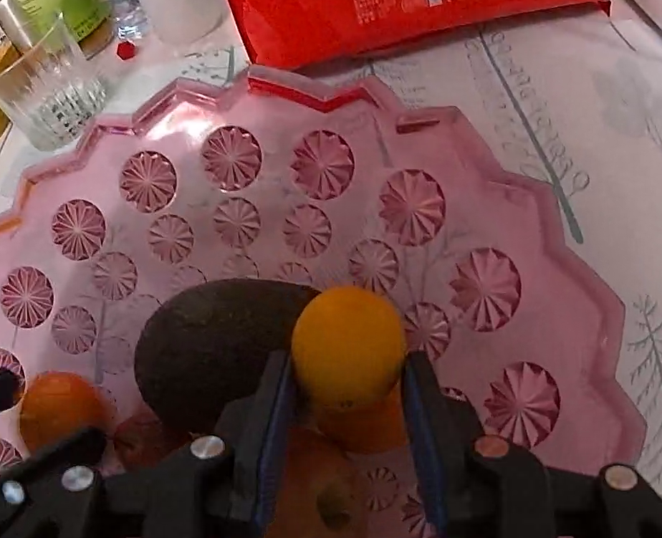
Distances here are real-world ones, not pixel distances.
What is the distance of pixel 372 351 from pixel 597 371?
6.7 cm

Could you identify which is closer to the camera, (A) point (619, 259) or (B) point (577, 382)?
(B) point (577, 382)

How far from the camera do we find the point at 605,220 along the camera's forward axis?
197 mm

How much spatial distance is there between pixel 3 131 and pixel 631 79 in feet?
1.77

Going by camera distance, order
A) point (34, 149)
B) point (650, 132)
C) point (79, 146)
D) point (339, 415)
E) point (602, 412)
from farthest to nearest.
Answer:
point (34, 149)
point (650, 132)
point (79, 146)
point (339, 415)
point (602, 412)

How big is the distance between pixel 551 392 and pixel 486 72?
0.22m

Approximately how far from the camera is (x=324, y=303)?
117mm

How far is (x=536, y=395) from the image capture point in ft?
0.40

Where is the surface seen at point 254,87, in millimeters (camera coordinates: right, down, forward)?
(-33, -78, 175)

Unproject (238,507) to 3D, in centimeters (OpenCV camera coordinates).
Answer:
(-1.7, 4.3, 6.9)

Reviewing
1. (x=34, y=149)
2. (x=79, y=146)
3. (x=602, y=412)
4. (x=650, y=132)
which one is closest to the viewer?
(x=602, y=412)

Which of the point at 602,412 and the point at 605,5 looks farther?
the point at 605,5

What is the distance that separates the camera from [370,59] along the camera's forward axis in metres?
0.27

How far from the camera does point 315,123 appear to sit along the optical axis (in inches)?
6.91

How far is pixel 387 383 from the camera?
10.9 cm

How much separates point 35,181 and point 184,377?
12.9 cm

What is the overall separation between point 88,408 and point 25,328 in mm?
65

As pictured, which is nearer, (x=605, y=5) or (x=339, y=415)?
(x=339, y=415)

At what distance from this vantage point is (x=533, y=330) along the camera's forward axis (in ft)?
0.42

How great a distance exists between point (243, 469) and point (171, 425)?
86mm

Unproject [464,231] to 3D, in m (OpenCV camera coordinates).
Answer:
(0.048, -0.014, 0.153)

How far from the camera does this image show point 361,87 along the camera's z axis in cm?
16.1

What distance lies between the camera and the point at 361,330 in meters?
0.11
